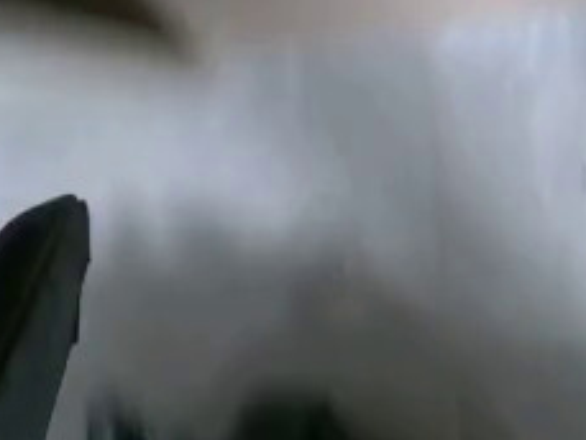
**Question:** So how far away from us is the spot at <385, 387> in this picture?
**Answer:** Roughly 26.8 inches.

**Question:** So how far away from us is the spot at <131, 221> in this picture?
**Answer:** Roughly 28.4 inches.

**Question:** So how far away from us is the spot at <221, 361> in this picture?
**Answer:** Roughly 28.3 inches.

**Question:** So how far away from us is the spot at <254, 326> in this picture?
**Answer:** Roughly 27.7 inches.

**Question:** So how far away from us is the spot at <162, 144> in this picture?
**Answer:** Roughly 27.7 inches.

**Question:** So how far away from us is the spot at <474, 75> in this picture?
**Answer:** Roughly 24.4 inches.

